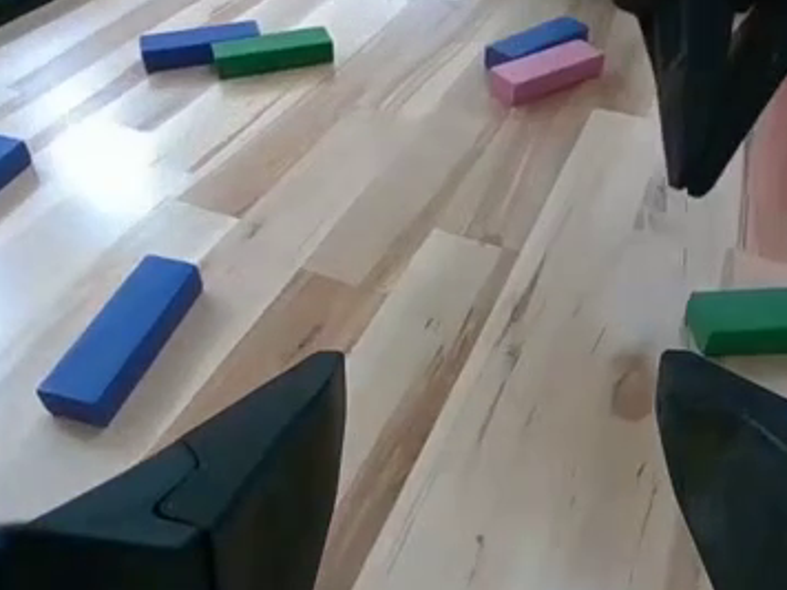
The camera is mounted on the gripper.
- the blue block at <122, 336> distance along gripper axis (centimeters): 14.8
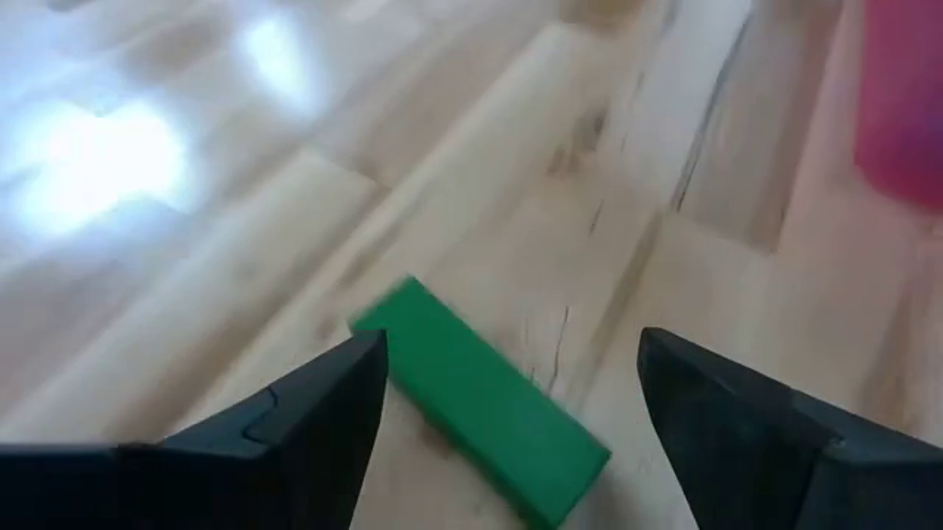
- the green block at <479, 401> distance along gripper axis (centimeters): 0.8
